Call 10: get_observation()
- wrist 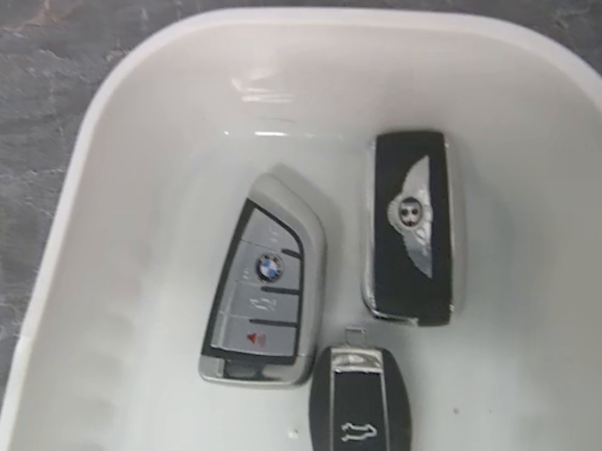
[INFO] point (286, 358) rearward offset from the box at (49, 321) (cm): 3
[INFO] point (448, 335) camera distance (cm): 23
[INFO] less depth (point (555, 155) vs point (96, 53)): point (555, 155)
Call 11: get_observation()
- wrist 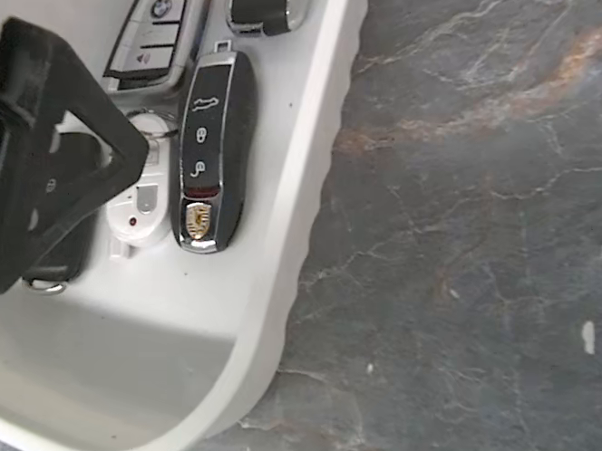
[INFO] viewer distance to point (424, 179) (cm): 23
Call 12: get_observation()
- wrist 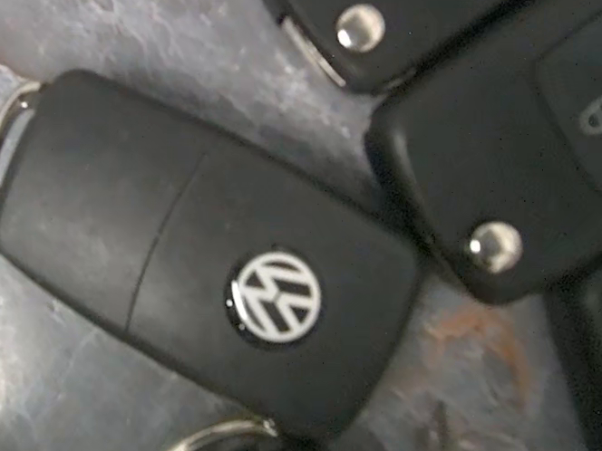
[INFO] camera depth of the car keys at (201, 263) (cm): 9
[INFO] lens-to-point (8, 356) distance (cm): 10
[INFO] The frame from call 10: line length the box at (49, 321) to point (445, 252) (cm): 14
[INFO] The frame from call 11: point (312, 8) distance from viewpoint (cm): 26
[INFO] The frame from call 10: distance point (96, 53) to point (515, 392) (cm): 22
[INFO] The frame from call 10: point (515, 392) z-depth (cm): 23
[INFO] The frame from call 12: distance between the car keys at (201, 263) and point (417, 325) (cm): 4
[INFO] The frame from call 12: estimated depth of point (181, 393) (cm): 10
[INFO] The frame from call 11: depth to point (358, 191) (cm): 24
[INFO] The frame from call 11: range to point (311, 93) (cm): 18
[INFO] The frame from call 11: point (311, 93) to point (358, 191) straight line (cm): 7
